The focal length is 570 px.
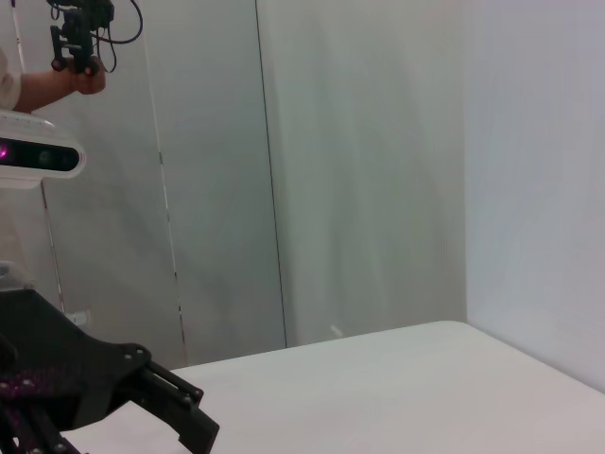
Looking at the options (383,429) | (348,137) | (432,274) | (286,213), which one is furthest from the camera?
(286,213)

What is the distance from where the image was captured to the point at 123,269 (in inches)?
75.24

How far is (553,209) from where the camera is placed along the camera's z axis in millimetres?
590

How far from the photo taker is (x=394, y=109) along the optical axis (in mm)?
1128

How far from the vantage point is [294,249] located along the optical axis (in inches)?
70.73

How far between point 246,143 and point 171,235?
395 mm

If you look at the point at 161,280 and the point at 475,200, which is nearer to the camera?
the point at 475,200

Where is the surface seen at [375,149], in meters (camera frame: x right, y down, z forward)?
(0.143, -0.168, 1.224)

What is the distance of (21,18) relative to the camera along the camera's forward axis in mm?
1709

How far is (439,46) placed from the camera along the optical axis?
962 mm

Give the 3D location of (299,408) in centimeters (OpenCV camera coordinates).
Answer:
(-0.9, 17.3, 55.3)

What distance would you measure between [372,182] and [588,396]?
75.8 cm

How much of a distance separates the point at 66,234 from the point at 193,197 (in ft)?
1.383

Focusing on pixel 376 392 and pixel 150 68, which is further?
pixel 150 68

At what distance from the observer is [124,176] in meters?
1.874

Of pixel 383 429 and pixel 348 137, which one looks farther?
pixel 348 137

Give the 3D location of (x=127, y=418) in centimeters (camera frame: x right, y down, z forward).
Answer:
(-17.2, 18.0, 54.7)

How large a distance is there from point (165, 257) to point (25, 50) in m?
0.755

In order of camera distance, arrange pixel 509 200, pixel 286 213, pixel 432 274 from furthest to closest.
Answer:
pixel 286 213
pixel 432 274
pixel 509 200

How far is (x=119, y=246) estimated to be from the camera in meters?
1.900

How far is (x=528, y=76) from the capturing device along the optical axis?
0.594m

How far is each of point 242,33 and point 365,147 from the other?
31.90 inches

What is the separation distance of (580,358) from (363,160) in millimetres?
764
